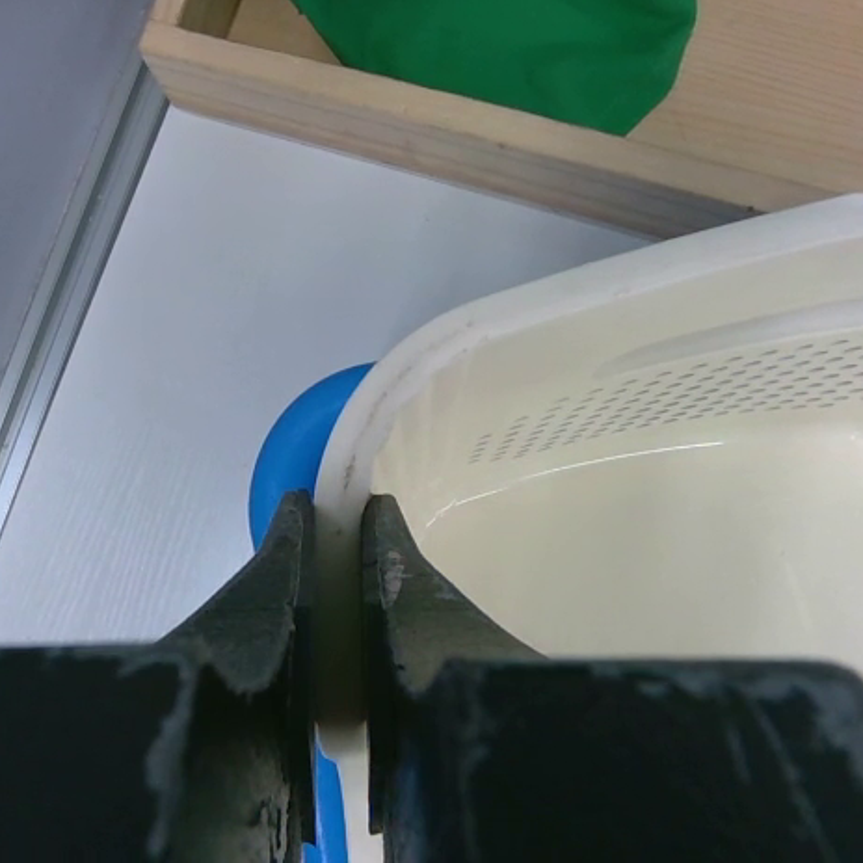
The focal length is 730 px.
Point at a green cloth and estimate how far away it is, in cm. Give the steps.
Pixel: (570, 45)
Opposite edges: (335, 52), (681, 52)
Span in the image = 681 − 335 = 346 px
Real span ≈ 16.3 cm
Distance from the camera = focal length × real span ÷ span in the image = 730 × 16.3 ÷ 346 = 34.4 cm
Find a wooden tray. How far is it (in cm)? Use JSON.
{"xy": [804, 99], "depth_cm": 34.0}
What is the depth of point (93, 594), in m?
0.343
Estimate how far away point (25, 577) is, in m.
0.347
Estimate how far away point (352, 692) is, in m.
0.120
